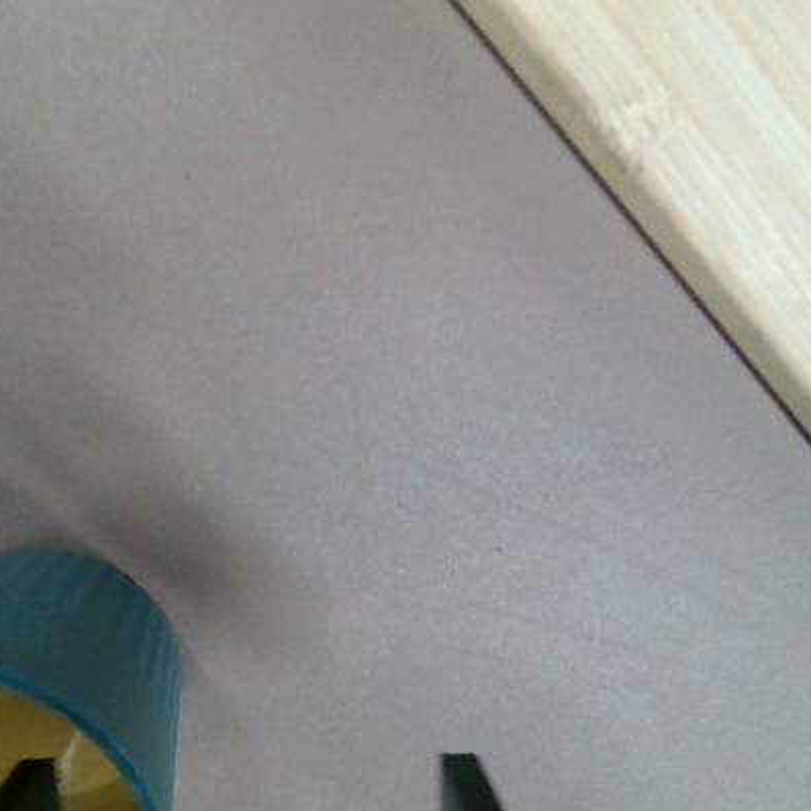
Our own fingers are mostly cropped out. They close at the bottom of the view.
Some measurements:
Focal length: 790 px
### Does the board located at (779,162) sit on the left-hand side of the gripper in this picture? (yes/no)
No

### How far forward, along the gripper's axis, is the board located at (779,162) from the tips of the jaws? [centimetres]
5.1 centimetres

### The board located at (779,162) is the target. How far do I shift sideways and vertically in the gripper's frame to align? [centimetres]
Right by 13.3 centimetres, up by 13.9 centimetres

